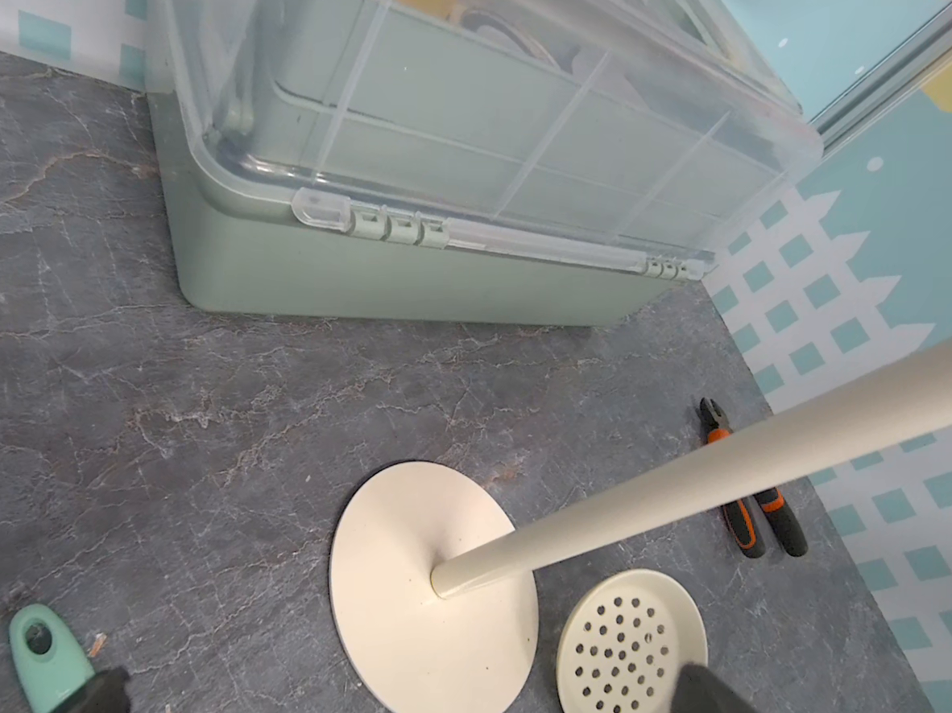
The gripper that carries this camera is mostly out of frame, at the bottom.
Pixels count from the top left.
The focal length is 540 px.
1. Is moving up or moving down in the wrist cam view what aims the gripper at the pole?
up
2. By how much, and which way, is the pole off to the side of the gripper? Use m.
0.123 metres to the right
3. Camera distance of the pole? Use m.
0.128 metres
